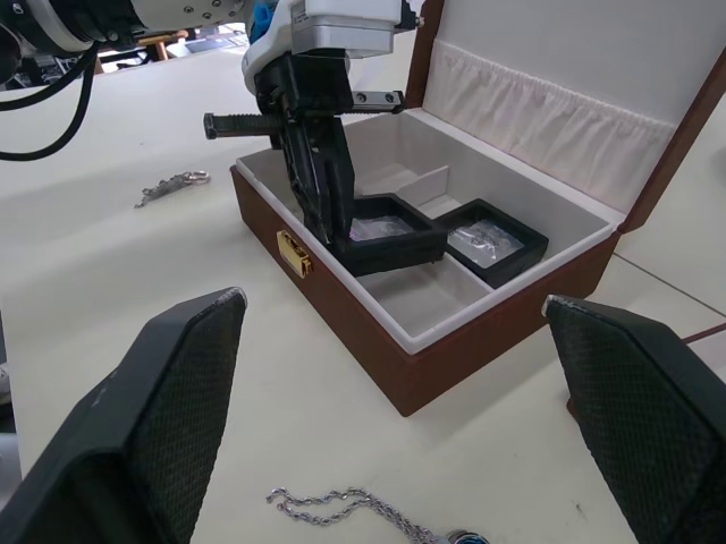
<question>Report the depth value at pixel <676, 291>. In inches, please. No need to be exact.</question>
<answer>12</answer>
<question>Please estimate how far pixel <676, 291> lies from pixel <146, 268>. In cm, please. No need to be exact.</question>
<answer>38</answer>
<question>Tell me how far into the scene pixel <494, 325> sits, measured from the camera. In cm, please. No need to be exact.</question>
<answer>23</answer>
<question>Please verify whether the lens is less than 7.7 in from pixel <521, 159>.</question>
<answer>no</answer>
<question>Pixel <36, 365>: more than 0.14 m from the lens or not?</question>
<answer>yes</answer>
